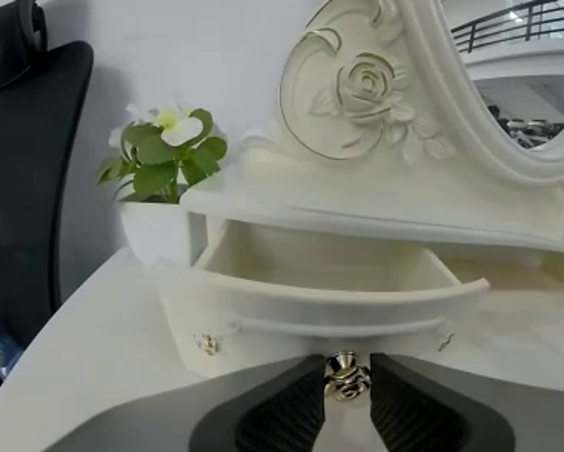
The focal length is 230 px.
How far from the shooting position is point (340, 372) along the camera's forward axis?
9.4 cm

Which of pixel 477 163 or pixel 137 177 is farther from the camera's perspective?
pixel 477 163

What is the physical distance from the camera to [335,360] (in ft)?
0.316

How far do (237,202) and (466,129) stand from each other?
0.259 meters

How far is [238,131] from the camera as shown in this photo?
10.26 inches

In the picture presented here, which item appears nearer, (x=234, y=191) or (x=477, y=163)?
(x=234, y=191)

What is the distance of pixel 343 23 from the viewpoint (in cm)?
18.6

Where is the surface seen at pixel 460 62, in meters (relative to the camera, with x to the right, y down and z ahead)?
(0.178, -0.184, 0.172)

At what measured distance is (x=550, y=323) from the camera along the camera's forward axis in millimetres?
145

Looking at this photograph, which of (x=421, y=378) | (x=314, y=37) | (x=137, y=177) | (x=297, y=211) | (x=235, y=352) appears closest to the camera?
(x=421, y=378)

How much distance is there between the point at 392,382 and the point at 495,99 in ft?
15.017

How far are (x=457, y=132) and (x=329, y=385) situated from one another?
0.286m

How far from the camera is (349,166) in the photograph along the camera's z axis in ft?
0.793

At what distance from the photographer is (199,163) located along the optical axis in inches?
6.87

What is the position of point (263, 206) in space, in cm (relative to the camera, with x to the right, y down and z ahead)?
(-1.0, -1.1, 13.3)

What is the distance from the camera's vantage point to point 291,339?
0.323ft

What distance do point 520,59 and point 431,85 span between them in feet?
13.258

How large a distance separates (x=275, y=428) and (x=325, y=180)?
222 mm

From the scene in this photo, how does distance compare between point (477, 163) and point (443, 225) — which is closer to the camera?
point (443, 225)

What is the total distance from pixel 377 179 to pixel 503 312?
0.217 metres

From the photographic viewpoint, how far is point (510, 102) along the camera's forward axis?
227.2 cm

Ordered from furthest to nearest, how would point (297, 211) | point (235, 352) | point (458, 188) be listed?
1. point (458, 188)
2. point (297, 211)
3. point (235, 352)

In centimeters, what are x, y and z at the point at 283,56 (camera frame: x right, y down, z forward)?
(-0.6, -17.3, 21.2)
